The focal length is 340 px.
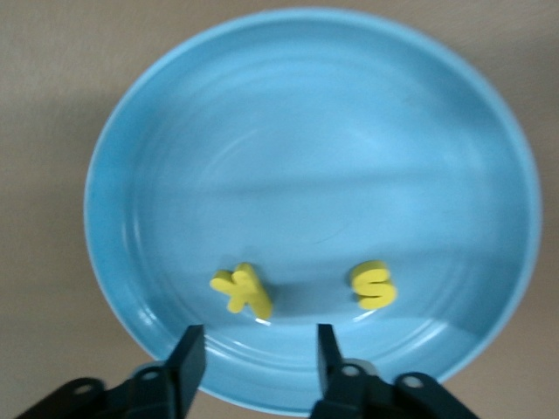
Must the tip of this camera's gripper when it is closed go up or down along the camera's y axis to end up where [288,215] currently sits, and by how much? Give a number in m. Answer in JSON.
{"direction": "up", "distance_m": 0.061}

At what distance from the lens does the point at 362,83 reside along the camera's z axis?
0.137m

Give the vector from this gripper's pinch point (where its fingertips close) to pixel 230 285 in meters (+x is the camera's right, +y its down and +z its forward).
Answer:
(-0.017, -0.025, 0.011)

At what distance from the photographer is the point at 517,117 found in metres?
0.145

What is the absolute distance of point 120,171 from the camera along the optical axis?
0.486 ft

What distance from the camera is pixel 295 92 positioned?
0.142 metres

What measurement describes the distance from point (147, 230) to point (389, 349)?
0.142m

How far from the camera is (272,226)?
0.550 feet

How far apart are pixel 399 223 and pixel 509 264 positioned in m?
0.050

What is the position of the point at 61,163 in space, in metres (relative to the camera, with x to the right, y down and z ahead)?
(-0.112, -0.025, 0.170)

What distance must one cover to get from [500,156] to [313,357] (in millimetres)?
139

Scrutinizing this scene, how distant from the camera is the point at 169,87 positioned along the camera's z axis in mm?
134

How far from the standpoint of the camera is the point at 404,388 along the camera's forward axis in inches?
4.06

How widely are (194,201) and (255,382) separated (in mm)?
110

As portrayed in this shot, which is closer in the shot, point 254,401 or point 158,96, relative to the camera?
point 158,96

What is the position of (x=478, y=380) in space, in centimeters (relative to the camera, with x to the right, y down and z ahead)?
(11.7, 10.0, 20.1)

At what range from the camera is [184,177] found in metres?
0.158

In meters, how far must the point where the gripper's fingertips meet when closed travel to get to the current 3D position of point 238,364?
0.040

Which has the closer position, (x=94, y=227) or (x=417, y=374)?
(x=417, y=374)

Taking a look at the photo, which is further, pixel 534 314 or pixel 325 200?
pixel 534 314

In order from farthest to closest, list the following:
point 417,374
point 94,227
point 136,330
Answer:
point 136,330
point 94,227
point 417,374

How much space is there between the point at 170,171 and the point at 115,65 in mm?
52

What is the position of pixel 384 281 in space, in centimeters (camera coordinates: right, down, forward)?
(5.2, 3.4, 17.0)

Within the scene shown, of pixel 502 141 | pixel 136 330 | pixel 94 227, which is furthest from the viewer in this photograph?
pixel 136 330

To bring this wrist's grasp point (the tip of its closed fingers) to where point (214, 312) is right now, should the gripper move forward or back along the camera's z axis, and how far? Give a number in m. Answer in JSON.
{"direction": "forward", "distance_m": 0.023}

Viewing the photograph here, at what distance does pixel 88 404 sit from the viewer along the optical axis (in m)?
0.100

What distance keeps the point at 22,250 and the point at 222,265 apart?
11.8 centimetres
